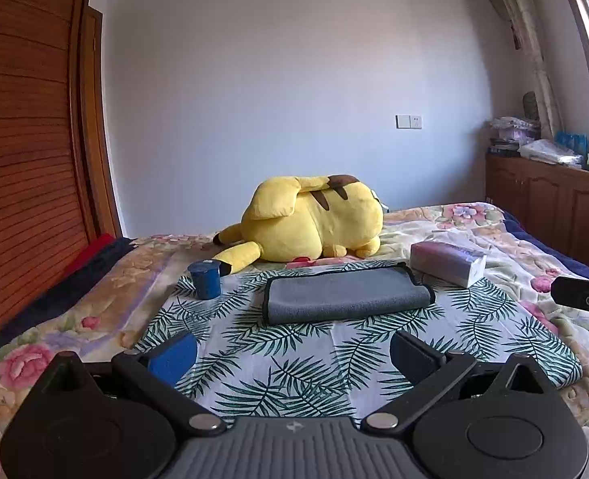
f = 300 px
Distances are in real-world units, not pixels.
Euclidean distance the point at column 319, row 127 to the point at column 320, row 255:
112.7 centimeters
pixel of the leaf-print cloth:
column 292, row 371
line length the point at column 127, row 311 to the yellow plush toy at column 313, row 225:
48.9 centimeters
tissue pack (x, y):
column 447, row 262
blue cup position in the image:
column 206, row 280
